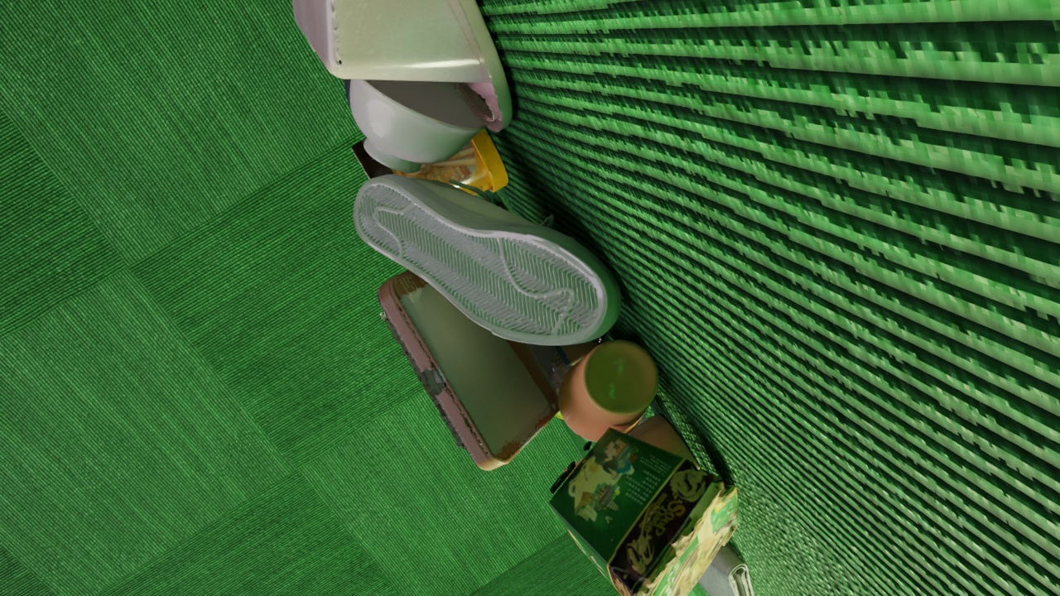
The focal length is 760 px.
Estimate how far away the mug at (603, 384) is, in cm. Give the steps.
Opposite edges: (646, 350), (569, 428)
Real size parallel to the image plane ≈ 9.0 cm
Size in the image = √((646 − 569)² + (428 − 350)²) = 110 px
Depth = focal length × real size / size in the image = 760 × 9.0 / 110 = 62.2 cm
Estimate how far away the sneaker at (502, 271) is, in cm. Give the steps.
Opposite edges: (354, 207), (617, 320)
Real size parallel to the image plane ≈ 22.8 cm
Size in the image = √((617 − 354)² + (320 − 207)²) = 286 px
Depth = focal length × real size / size in the image = 760 × 22.8 / 286 = 60.6 cm
